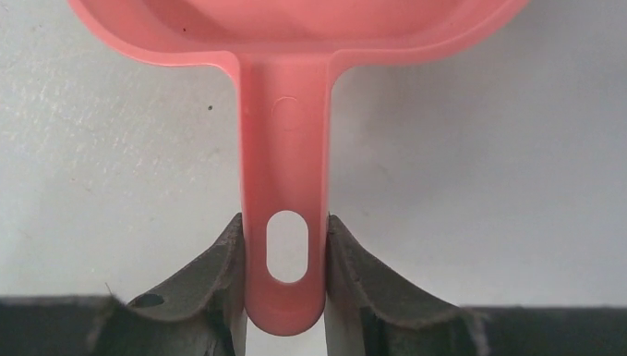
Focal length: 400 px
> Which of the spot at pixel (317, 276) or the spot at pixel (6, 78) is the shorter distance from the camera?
The spot at pixel (317, 276).
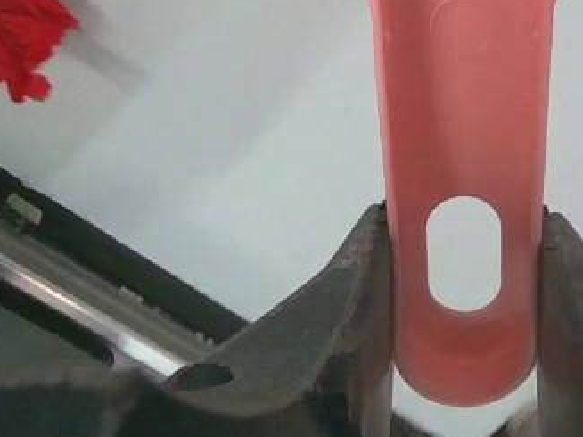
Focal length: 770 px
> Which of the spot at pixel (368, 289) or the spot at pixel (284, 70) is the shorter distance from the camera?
The spot at pixel (368, 289).
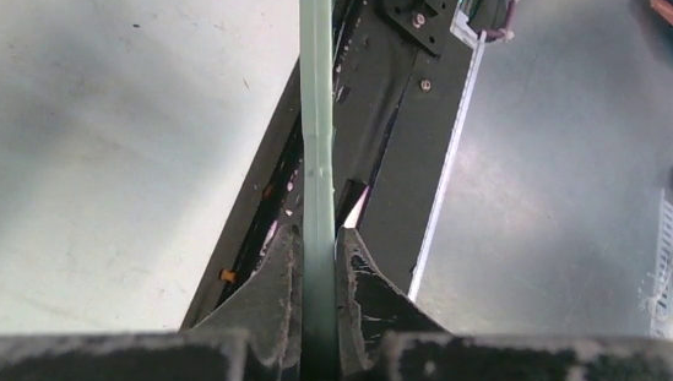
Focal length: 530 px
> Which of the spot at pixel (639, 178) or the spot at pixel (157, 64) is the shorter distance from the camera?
The spot at pixel (157, 64).
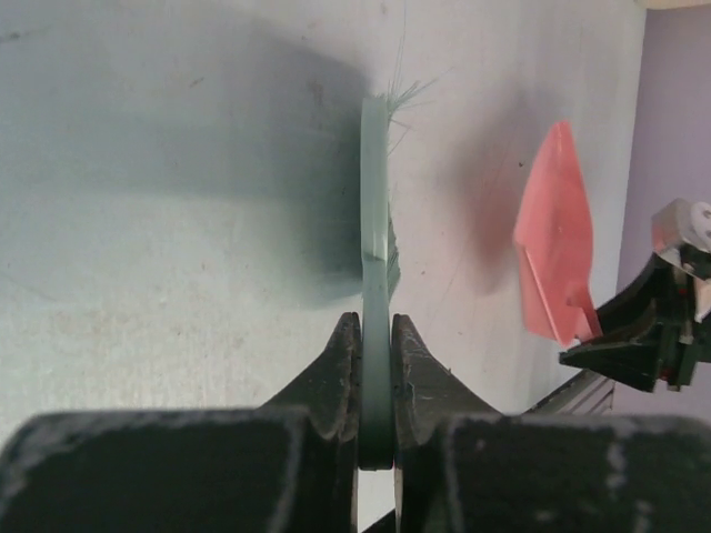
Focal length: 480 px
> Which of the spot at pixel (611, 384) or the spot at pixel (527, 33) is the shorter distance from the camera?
The spot at pixel (527, 33).
